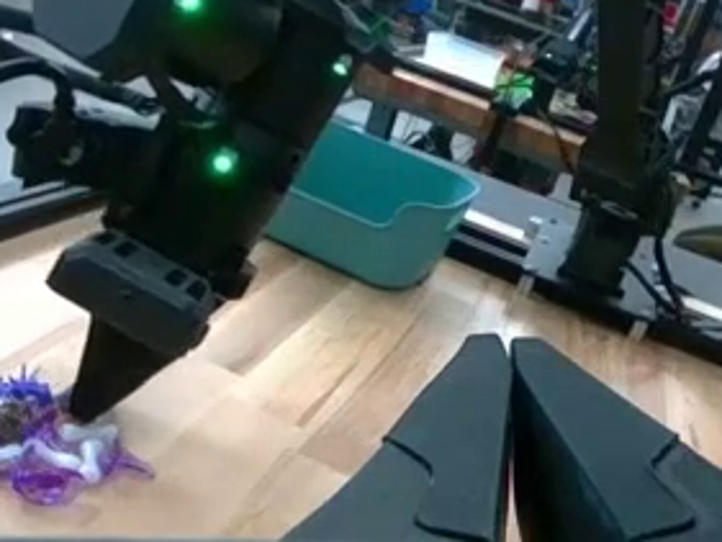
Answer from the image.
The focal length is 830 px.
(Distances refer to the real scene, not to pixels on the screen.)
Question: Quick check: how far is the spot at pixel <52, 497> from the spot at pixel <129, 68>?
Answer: approximately 0.176 m

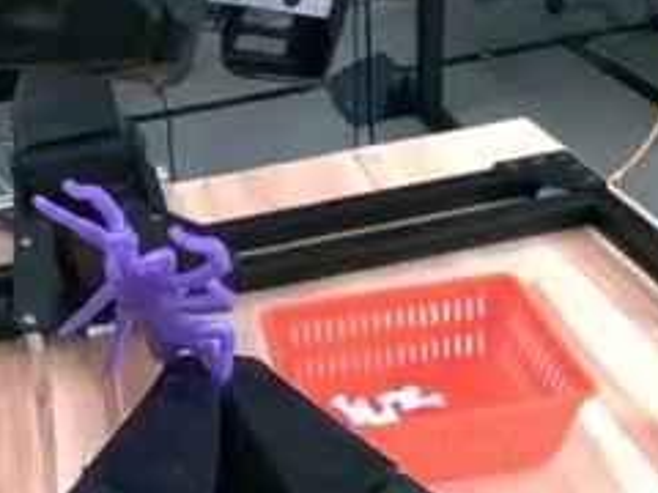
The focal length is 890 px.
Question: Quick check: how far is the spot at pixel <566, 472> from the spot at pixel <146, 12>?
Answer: approximately 0.386 m

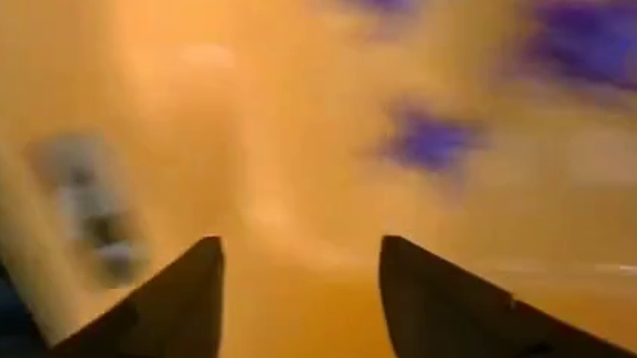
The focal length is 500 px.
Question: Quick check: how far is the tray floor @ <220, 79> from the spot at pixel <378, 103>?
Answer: approximately 0.050 m

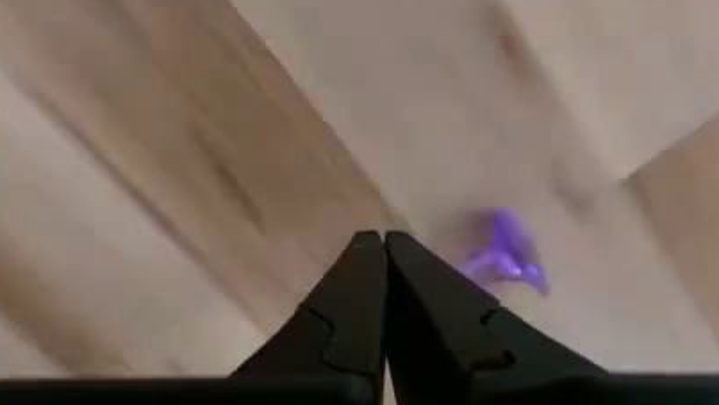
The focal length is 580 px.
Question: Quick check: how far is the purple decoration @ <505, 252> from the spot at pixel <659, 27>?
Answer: approximately 0.058 m

